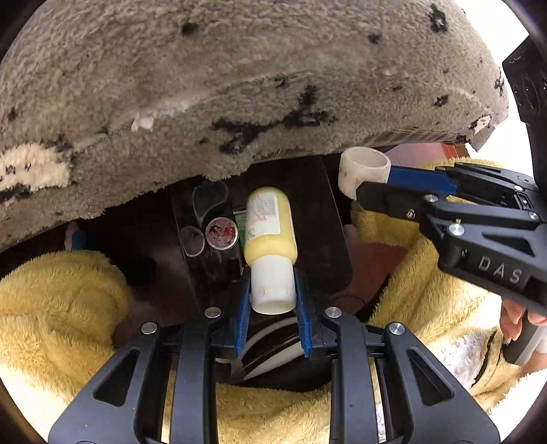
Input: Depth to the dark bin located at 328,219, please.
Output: ~26.3 centimetres.
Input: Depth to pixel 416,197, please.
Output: ~8.8 centimetres.
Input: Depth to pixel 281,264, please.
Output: ~10.4 centimetres.
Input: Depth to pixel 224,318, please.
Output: ~7.6 centimetres.
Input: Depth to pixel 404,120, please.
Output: ~18.6 centimetres.
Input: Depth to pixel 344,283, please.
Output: ~25.0 centimetres.
